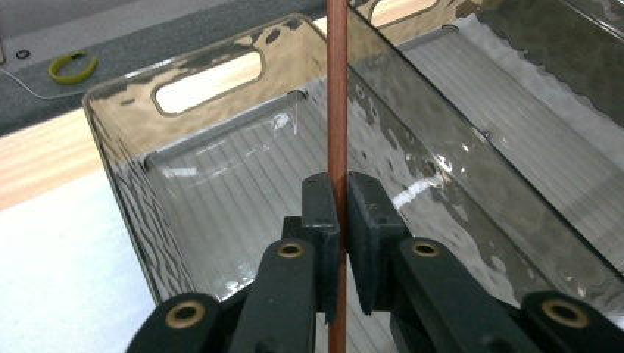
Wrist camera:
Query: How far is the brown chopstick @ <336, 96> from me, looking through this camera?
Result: Close to 9.0 cm.
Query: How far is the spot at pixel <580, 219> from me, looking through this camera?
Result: Close to 23.8 cm.
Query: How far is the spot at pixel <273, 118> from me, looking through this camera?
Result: Close to 27.7 cm.
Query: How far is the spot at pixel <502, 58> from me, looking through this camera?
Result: Close to 31.0 cm.
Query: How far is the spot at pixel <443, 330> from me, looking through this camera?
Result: Close to 5.0 cm.
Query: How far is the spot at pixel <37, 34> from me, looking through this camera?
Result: Close to 129.8 cm.
